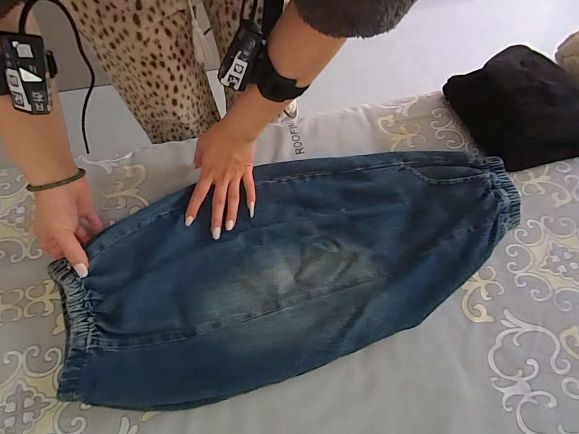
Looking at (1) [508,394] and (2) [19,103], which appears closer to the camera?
(2) [19,103]

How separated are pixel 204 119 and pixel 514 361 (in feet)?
2.20

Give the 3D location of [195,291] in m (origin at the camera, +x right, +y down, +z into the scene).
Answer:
(-0.135, 0.106, 0.453)

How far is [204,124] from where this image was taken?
68.4 centimetres

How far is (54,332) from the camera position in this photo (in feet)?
1.41

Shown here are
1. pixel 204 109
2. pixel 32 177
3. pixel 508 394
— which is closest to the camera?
pixel 32 177

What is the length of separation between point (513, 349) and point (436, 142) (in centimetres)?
35.4

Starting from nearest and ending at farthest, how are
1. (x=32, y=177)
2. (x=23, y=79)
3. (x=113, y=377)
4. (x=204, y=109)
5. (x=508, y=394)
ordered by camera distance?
1. (x=23, y=79)
2. (x=32, y=177)
3. (x=113, y=377)
4. (x=508, y=394)
5. (x=204, y=109)

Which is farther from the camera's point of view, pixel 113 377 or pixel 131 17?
pixel 131 17

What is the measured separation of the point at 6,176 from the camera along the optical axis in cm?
50.6

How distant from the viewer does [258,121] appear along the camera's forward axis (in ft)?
1.40

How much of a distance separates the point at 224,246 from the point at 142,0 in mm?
368

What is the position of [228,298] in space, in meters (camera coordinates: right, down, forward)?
(-0.087, 0.115, 0.454)

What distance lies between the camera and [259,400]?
0.42 metres

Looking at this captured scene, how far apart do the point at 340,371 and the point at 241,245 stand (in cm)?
22.4

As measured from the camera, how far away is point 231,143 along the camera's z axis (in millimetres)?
467

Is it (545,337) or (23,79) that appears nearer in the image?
(23,79)

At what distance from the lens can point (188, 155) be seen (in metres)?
0.56

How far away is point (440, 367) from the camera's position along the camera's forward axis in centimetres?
45.0

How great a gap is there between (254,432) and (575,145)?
669mm

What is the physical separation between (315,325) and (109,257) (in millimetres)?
313

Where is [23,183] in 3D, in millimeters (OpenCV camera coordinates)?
(-436, -54, 502)

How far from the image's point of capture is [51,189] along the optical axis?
36.6 cm
